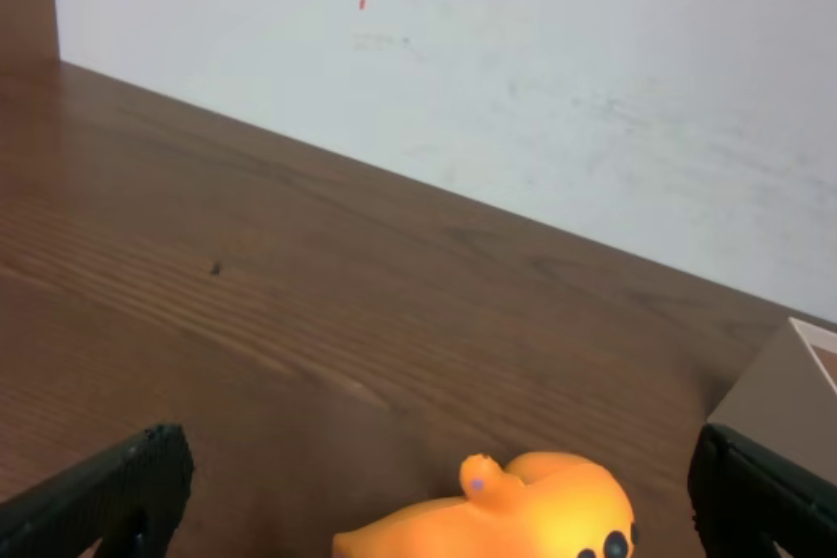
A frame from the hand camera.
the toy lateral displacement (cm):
right by 4.5
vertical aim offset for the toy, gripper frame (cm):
down by 10.7
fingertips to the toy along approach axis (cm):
7.5
